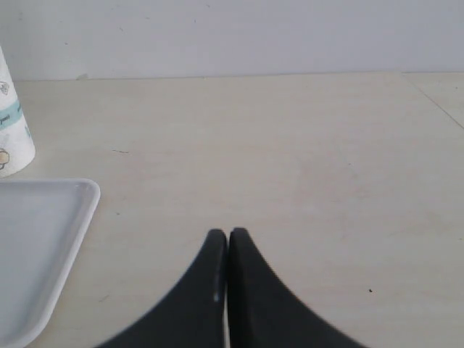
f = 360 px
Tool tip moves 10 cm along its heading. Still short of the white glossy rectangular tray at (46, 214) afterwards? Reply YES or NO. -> YES
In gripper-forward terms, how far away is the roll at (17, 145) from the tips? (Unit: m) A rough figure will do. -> about 0.30 m
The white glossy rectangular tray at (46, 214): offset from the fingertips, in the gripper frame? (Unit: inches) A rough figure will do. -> left by 7 in; down by 4 in; forward by 9 in
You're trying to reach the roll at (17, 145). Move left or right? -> left
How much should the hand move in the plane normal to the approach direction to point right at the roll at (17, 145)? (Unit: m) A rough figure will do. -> left by 0.24 m; down by 0.06 m
